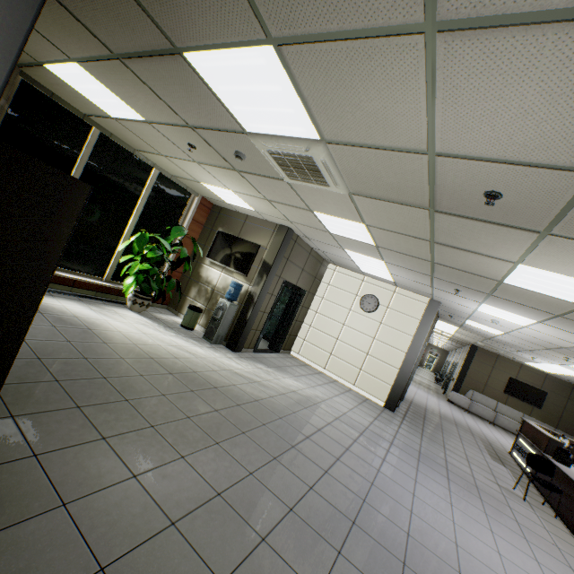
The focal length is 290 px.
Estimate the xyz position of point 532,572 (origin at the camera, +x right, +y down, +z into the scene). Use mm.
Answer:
(2843, 3311, 3326)

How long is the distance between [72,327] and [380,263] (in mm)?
5938

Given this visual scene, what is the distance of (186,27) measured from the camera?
6.86 feet

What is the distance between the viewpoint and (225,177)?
5.23 meters

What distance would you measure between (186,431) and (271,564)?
59.1 inches

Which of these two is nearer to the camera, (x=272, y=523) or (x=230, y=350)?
(x=272, y=523)

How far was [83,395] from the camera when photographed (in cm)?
296

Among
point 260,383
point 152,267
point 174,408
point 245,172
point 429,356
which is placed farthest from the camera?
point 429,356

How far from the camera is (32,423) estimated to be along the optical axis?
2344 mm

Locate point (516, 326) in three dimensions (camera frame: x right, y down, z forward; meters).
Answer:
(5.44, 0.93, 6.81)

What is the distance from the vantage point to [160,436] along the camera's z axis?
2.86 metres

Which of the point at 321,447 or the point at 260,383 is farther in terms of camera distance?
the point at 260,383

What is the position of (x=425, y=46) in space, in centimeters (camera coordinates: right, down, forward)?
(73, -127, 151)

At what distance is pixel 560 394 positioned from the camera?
1333 centimetres

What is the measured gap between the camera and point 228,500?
8.03ft

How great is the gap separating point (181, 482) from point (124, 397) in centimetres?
130

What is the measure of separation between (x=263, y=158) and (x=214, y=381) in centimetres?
349

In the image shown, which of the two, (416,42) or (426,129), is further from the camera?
(426,129)

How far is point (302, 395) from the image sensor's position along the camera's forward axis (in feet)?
19.4

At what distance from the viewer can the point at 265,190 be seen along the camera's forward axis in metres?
5.00

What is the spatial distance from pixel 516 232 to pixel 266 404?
13.3ft

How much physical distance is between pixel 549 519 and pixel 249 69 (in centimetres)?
822

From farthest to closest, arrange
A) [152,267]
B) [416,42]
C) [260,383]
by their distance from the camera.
[152,267] → [260,383] → [416,42]
